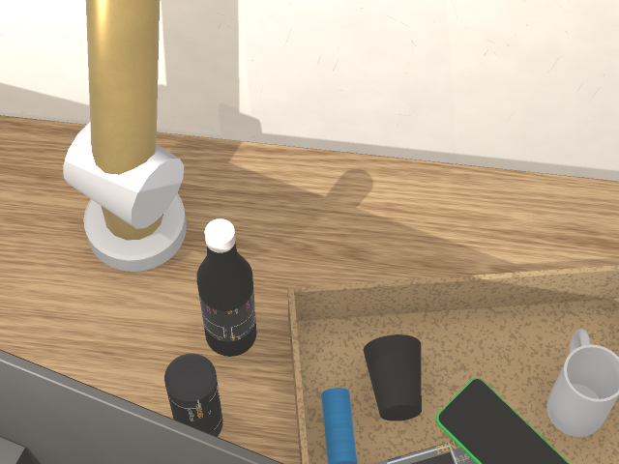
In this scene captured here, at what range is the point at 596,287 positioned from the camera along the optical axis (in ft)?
4.478

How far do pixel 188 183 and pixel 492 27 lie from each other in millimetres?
424

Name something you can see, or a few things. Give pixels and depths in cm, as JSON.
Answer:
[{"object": "can", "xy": [194, 392], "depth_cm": 118.7}, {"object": "bottle", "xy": [226, 293], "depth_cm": 123.0}]

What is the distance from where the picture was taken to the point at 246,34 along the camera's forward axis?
4.622 feet

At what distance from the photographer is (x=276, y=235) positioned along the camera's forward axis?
143.9 cm

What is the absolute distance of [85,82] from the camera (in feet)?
5.024

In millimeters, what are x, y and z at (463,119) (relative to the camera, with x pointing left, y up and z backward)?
(-197, 144, -1498)

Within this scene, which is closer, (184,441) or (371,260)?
(184,441)

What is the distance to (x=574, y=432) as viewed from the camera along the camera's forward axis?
1296mm

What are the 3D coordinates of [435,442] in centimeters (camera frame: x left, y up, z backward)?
(-14.0, -23.3, -130.0)

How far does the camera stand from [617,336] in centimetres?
136.9

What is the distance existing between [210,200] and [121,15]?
0.393 metres

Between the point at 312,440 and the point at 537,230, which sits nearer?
the point at 312,440

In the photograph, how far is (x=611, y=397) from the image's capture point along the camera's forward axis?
4.006 ft

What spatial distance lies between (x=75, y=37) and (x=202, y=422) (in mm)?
523

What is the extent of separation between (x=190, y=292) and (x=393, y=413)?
11.42 inches

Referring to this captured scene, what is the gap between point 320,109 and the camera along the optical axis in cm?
151.8

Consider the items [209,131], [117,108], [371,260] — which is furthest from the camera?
[209,131]
